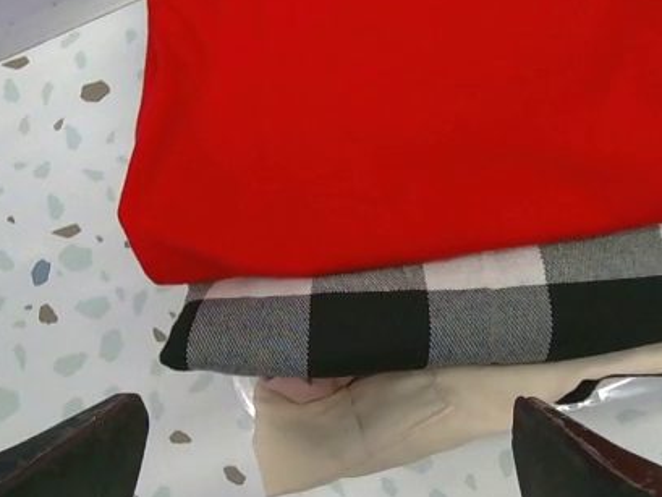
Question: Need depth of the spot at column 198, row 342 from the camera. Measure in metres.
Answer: 0.211 m

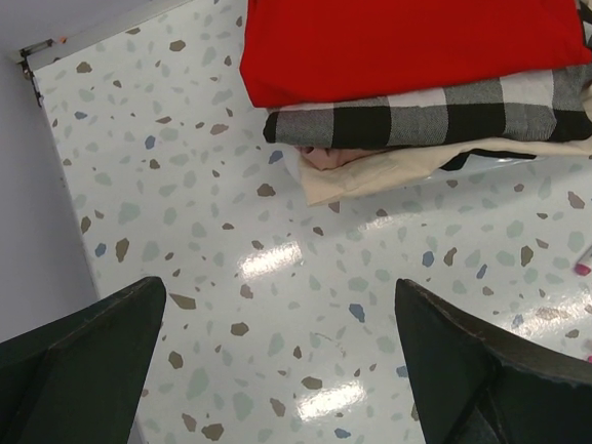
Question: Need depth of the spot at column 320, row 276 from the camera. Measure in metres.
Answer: 0.414 m

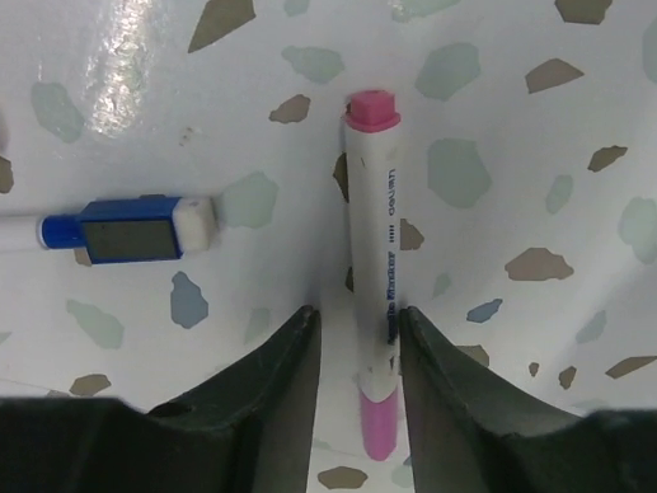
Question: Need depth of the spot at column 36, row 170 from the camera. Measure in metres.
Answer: 0.128 m

